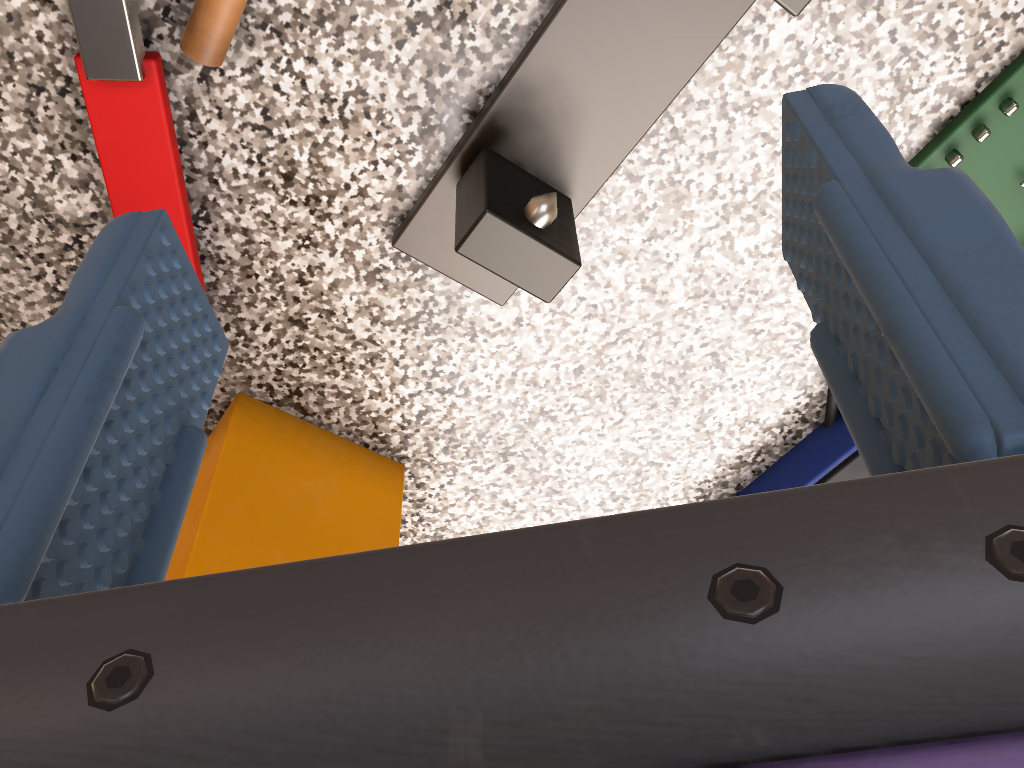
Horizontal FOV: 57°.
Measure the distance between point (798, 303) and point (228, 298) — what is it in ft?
1.180

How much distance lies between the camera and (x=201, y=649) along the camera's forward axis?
0.217ft

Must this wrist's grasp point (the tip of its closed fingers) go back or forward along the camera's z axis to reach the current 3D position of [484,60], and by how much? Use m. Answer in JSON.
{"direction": "forward", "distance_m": 0.341}

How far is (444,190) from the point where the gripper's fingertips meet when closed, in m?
0.387

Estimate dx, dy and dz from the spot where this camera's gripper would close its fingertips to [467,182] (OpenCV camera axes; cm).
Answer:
(-1.9, -8.3, 35.4)

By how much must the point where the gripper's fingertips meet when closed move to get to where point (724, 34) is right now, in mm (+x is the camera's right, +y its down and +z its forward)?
(112, -152, 324)

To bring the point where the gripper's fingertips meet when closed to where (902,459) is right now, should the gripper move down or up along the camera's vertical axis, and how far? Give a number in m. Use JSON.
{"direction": "down", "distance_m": 0.034}

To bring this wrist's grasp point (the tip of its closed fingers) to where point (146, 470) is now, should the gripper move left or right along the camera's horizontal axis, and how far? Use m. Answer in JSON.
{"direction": "left", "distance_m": 0.044}

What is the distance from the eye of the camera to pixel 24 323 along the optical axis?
592 millimetres

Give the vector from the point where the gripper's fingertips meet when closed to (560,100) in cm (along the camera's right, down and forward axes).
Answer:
(3.0, -12.5, 34.4)

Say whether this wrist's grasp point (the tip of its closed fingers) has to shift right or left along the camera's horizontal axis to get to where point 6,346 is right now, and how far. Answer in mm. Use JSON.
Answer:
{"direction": "left", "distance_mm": 61}

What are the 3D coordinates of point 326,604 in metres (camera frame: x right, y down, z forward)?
(-0.013, 0.016, 0.067)

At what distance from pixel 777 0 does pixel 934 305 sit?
1.135 ft

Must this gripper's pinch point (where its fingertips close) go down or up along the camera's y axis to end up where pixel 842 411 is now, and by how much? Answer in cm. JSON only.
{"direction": "down", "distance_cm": 2.9}

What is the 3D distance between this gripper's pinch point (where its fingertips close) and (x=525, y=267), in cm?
33.0

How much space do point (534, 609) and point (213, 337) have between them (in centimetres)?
10.9

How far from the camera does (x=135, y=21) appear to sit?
454 millimetres

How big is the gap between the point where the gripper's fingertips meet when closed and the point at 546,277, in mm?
334

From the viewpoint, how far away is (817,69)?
50.2 cm

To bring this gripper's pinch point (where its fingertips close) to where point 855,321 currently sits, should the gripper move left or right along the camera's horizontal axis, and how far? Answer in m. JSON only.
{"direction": "right", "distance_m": 0.047}
